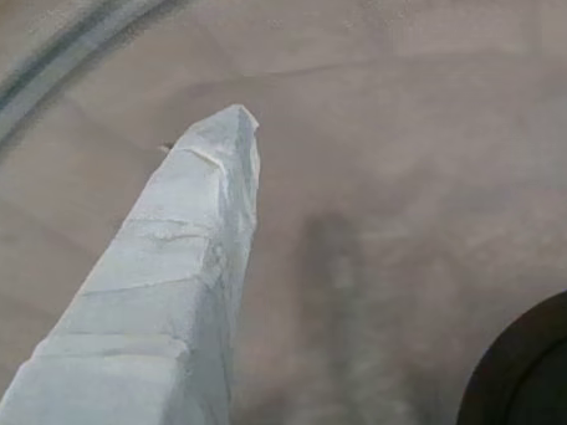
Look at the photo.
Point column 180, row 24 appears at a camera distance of 17.0 cm.
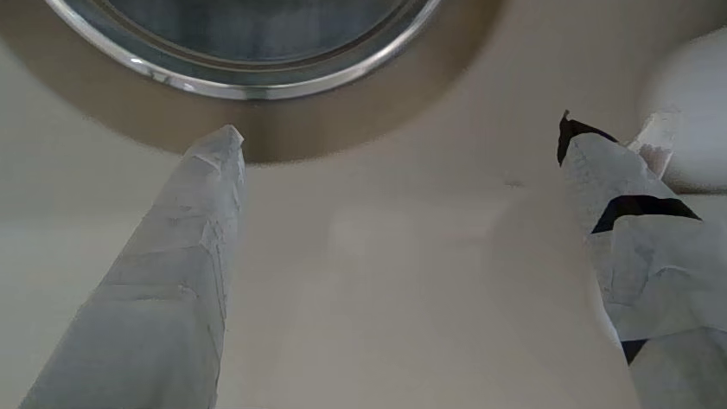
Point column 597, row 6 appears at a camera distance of 32.9 cm.
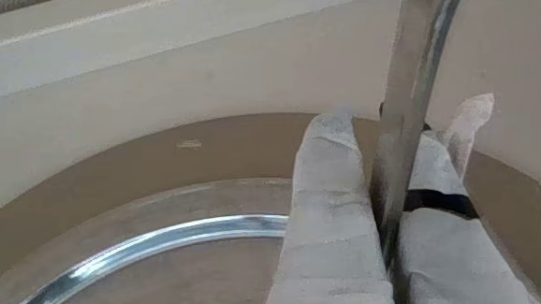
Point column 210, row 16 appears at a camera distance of 25.0 cm.
